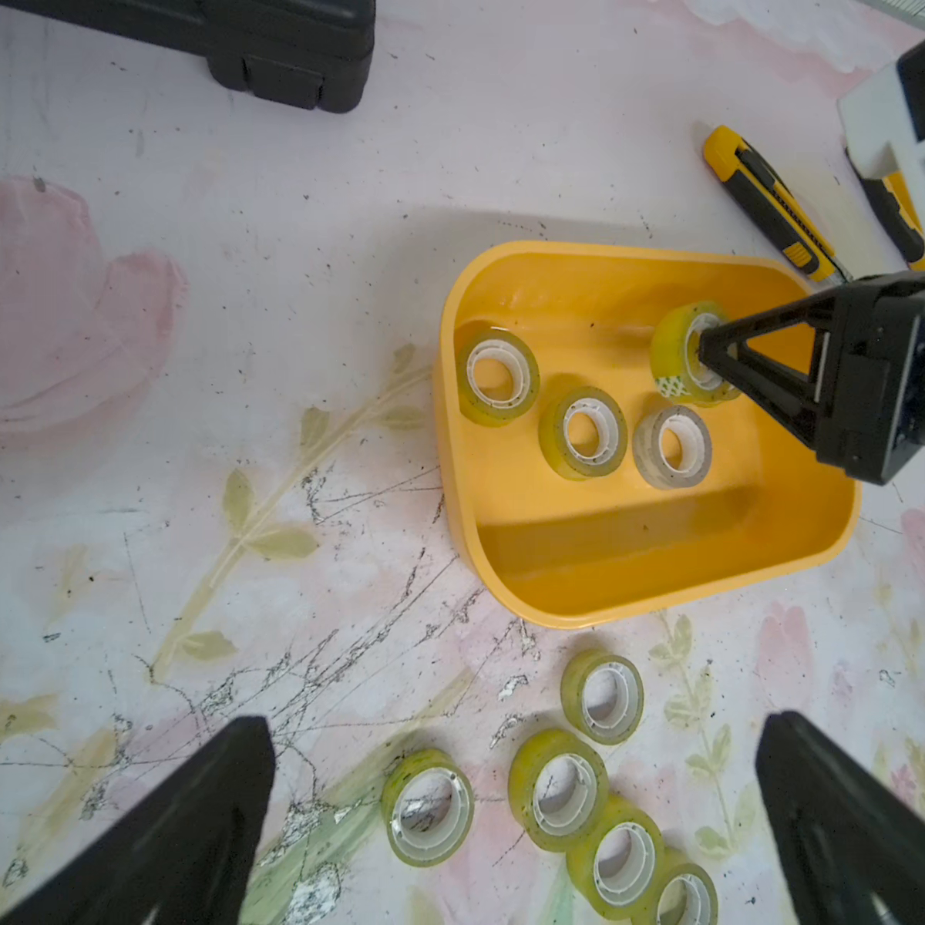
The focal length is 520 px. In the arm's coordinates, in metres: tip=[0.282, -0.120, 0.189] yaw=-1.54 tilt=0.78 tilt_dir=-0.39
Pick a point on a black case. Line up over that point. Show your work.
Black case: pixel (287, 49)
Where the gripper would land: (383, 643)
Offset right in the image ≈ -0.062 m
Offset up in the image ≈ 0.245 m
Image right, in the arm's axes = (cos(yaw), sin(yaw)) = (cos(-1.54), sin(-1.54)) = (0.031, -1.000)
Image up, in the arm's axes = (-sin(yaw), cos(yaw)) = (1.000, 0.031)
Move = offset right × image right + offset up × image up = -0.062 × (0.031, -1.000) + 0.245 × (1.000, 0.031) = (0.243, 0.070) m
New position = tip + move = (0.282, -0.120) + (0.243, 0.070) = (0.525, -0.050) m
Distance to move = √(0.243² + 0.070²) = 0.253 m
Lined up before moving (within 0.02 m)? 0.253 ≥ 0.02, so no
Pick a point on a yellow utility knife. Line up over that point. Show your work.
Yellow utility knife: pixel (749, 178)
Where the gripper would land: (383, 643)
Offset right in the image ≈ 0.239 m
Offset up in the image ≈ 0.291 m
Image right, in the arm's axes = (cos(yaw), sin(yaw)) = (cos(-1.54), sin(-1.54)) = (0.031, -1.000)
Image up, in the arm's axes = (-sin(yaw), cos(yaw)) = (1.000, 0.031)
Move = offset right × image right + offset up × image up = 0.239 × (0.031, -1.000) + 0.291 × (1.000, 0.031) = (0.298, -0.230) m
New position = tip + move = (0.282, -0.120) + (0.298, -0.230) = (0.580, -0.350) m
Distance to move = √(0.298² + (-0.230)²) = 0.376 m
Lined up before moving (within 0.02 m)? 0.376 ≥ 0.02, so no
